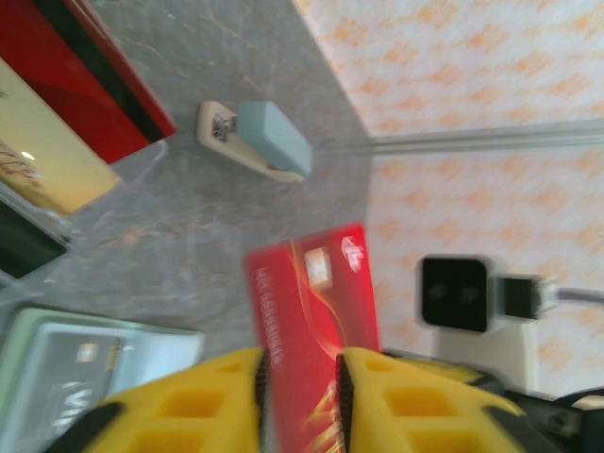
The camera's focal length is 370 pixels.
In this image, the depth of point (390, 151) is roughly 85.4 cm.
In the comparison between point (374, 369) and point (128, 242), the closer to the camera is point (374, 369).
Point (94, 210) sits 24.0 cm from the camera.
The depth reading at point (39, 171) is 17.0 cm.
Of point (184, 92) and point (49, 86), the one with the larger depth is point (184, 92).
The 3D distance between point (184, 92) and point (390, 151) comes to 62.8 cm.
